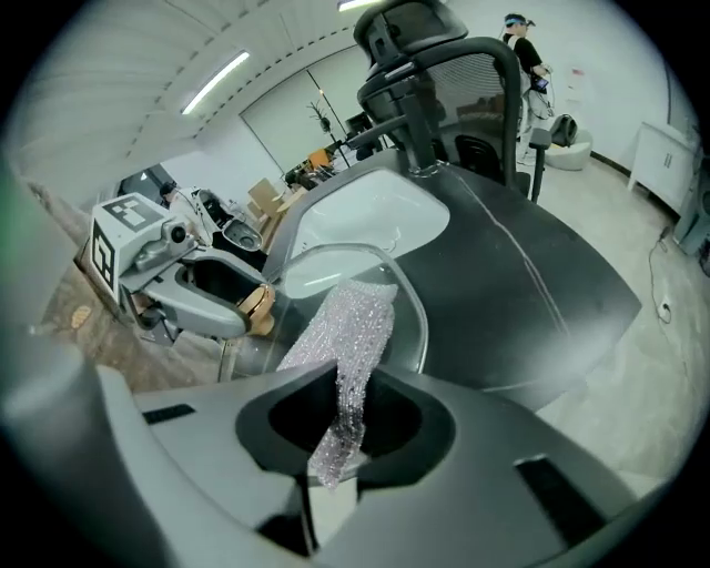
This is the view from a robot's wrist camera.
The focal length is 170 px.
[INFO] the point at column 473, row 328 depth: 11.0 centimeters.
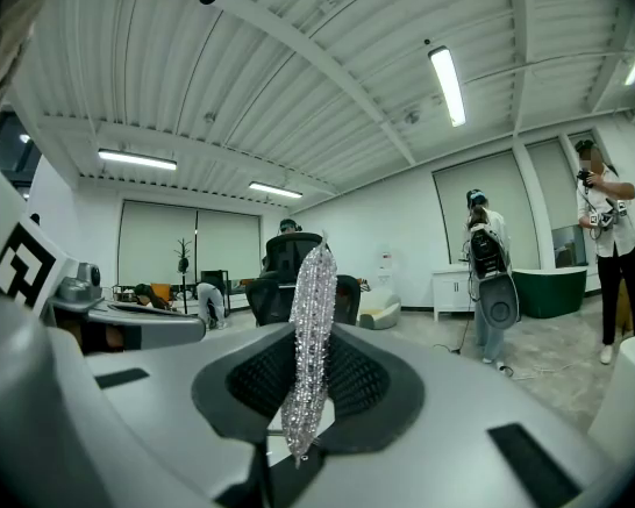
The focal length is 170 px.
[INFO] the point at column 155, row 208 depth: 292.6 centimeters.
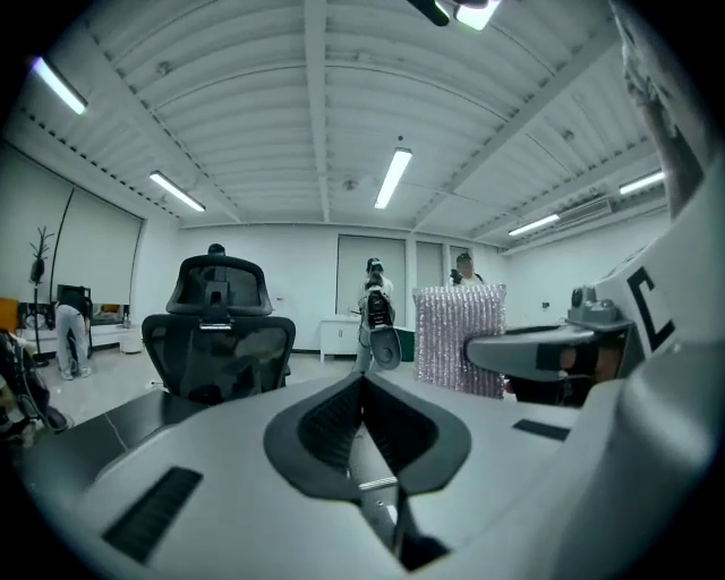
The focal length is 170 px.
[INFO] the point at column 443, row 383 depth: 13.4 centimeters.
